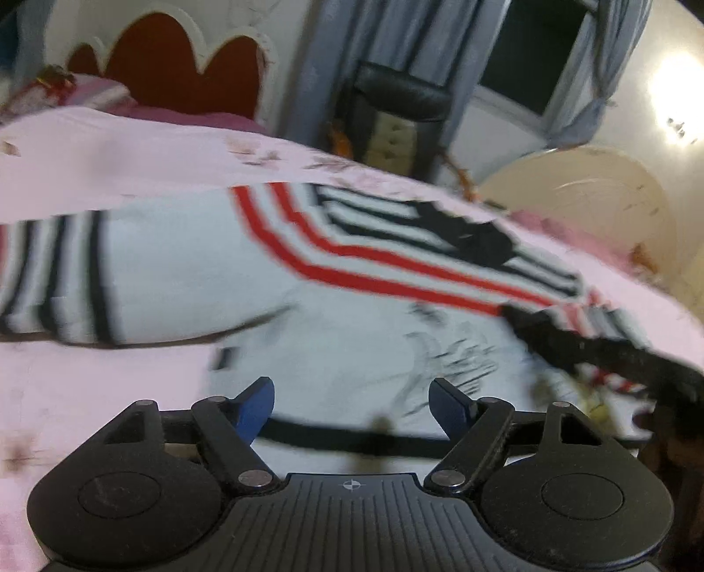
So which is further, the spot at pixel (326, 270) or the spot at pixel (433, 174)? Reply in plain English.
Answer:
When the spot at pixel (326, 270) and the spot at pixel (433, 174) are compared by camera distance, the farther is the spot at pixel (433, 174).
Camera-to-spot at pixel (412, 84) range in inches? Reply in plain English.
Answer:
The spot at pixel (412, 84) appears at a camera distance of 43.9 inches.
Give me the depth of the spot at pixel (144, 110). Report lengths in inches. Reply in plain English.
Answer:
The distance from the camera to the spot at pixel (144, 110) is 45.4 inches.
Judging by depth only, is the spot at pixel (423, 114) nearer to the viewer than the spot at pixel (414, 208)?
Answer:
No
Tell me the distance from the viewpoint to the spot at pixel (246, 213). Report lengths in inches. Reply in plain English.
Answer:
The depth of the spot at pixel (246, 213) is 10.7 inches.
Any idea how far the spot at pixel (423, 114) is from the spot at pixel (326, 270) in inches? Reply in plain English.
Answer:
The spot at pixel (423, 114) and the spot at pixel (326, 270) are 49.3 inches apart.
how far apart the spot at pixel (412, 84) and the spot at pixel (414, 208)
Report lengths in inches. Reply in plain English.
Answer:
The straight-line distance between the spot at pixel (412, 84) and the spot at pixel (414, 208) is 43.1 inches.
